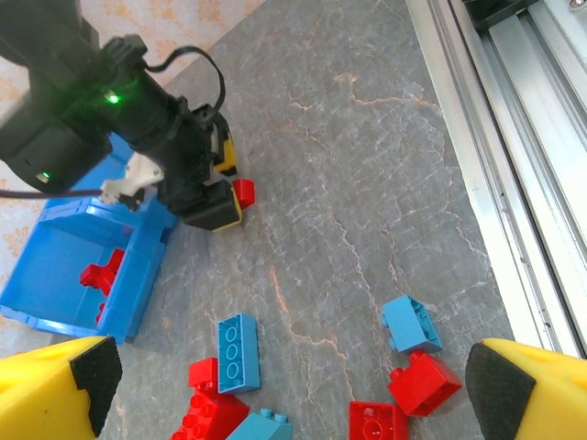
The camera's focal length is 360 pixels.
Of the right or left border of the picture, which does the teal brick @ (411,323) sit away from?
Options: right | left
left
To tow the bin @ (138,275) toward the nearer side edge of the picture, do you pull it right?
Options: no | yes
no
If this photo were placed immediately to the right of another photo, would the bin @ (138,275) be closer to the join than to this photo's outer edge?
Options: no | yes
yes
